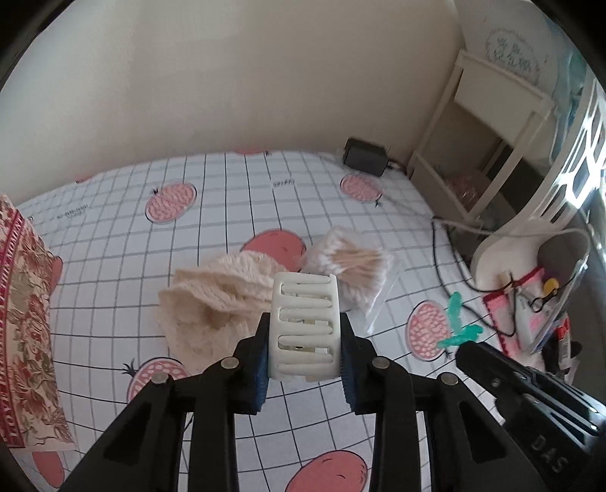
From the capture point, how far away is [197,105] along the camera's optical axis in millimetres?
281

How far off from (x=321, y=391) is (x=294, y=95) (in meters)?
0.404

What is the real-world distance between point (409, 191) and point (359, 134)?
15.5cm

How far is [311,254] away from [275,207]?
90mm

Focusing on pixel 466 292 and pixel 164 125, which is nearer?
pixel 466 292

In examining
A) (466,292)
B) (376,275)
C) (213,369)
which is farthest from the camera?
(466,292)

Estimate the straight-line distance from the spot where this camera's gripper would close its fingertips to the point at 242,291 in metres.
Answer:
0.046

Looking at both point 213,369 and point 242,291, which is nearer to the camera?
point 213,369

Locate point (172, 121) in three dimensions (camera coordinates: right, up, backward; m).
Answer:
(-0.211, 0.227, -0.287)

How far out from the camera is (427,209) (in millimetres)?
333

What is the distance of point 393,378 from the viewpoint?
0.069m

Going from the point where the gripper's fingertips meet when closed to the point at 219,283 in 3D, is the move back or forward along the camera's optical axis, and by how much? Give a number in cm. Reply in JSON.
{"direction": "forward", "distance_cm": 2.1}

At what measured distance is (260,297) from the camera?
15.2 cm

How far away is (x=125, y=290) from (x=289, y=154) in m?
0.293

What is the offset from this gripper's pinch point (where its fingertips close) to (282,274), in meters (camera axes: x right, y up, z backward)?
(-0.009, 0.028, 0.018)

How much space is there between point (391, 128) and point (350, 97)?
11.8 cm

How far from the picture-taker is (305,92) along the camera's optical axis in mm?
310

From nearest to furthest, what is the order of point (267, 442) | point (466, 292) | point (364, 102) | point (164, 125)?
point (267, 442) → point (466, 292) → point (164, 125) → point (364, 102)

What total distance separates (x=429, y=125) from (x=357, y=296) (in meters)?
0.433

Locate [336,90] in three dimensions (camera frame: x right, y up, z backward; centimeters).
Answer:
(5.8, 28.9, -31.5)

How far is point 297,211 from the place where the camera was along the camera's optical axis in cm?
26.9

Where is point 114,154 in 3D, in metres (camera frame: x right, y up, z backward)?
(-0.338, 0.190, -0.285)

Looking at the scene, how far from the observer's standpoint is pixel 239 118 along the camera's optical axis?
1.062ft

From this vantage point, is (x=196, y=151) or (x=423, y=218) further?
(x=196, y=151)

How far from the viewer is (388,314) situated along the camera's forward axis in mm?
215

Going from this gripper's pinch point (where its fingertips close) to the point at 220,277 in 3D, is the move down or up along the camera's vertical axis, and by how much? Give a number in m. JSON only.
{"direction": "up", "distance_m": 0.023}

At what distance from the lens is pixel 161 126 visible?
28.6cm
